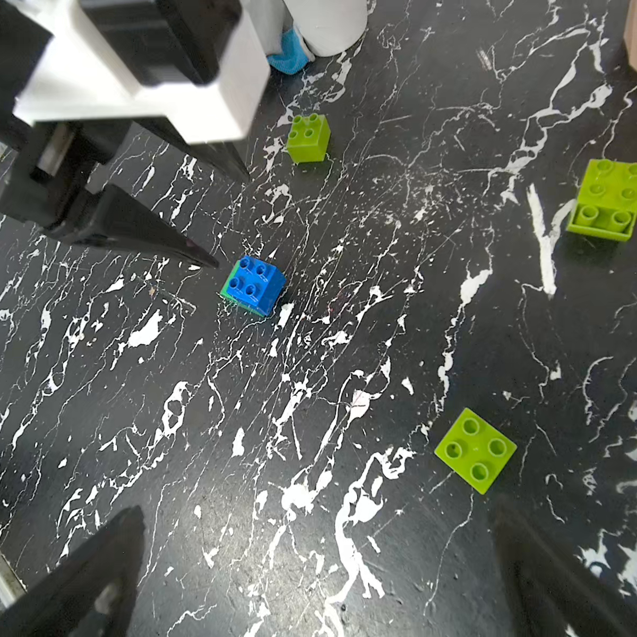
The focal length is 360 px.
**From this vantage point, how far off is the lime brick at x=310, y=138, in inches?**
Depth: 12.5 in.

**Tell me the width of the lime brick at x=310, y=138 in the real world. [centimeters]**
Looks like 3.8 cm.

